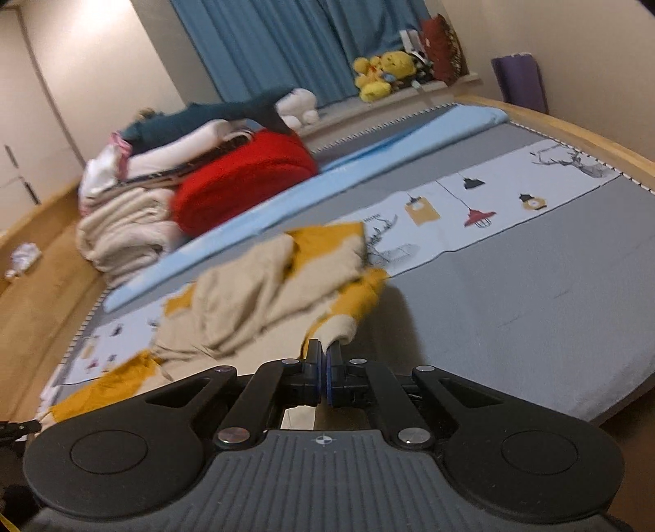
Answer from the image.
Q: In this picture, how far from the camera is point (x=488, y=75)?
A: I'd say 113.9 cm.
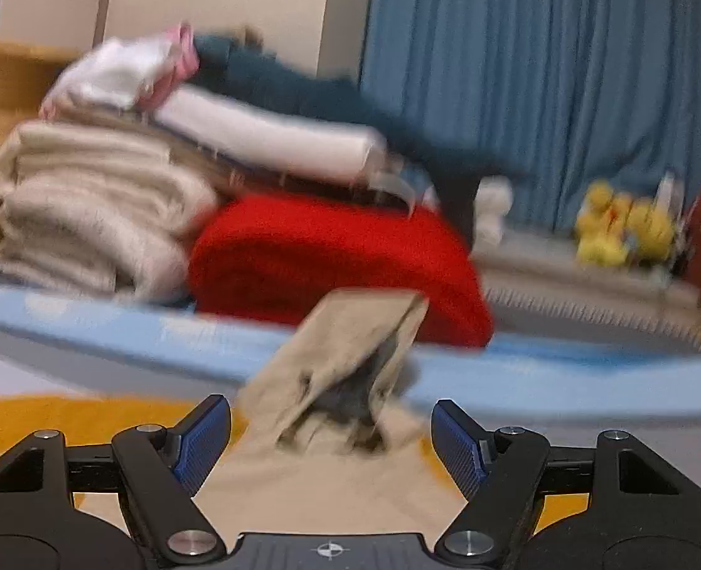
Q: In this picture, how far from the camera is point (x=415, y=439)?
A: I'd say 55.5 cm.
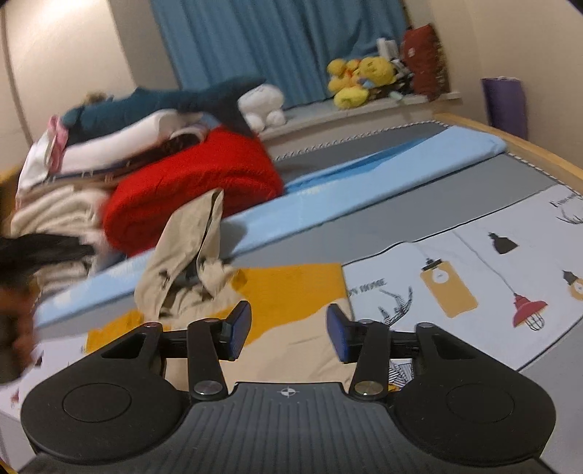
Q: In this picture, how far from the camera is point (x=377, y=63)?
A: I'd say 103.3 cm.
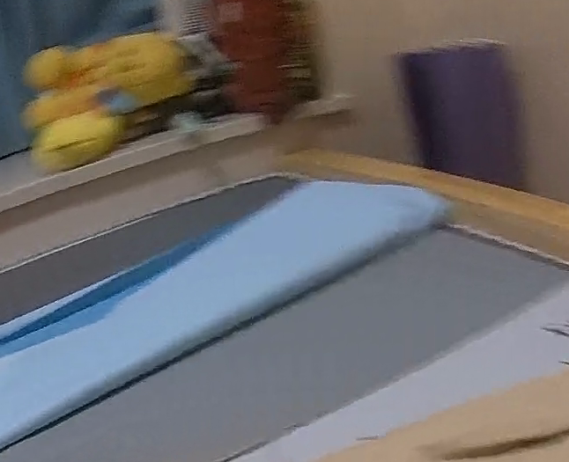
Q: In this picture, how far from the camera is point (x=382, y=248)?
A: I'd say 87.4 cm.
